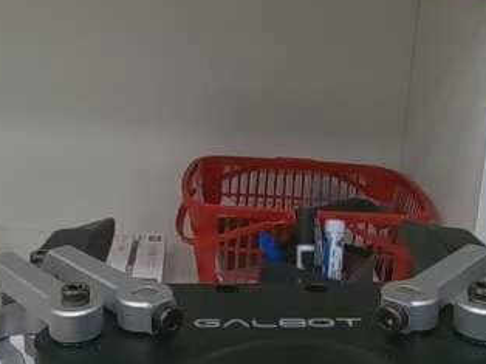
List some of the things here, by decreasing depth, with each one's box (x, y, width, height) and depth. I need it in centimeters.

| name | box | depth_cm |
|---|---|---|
| red plastic basket | [176, 156, 260, 127] | 70.7 |
| white box | [107, 232, 59, 50] | 64.1 |

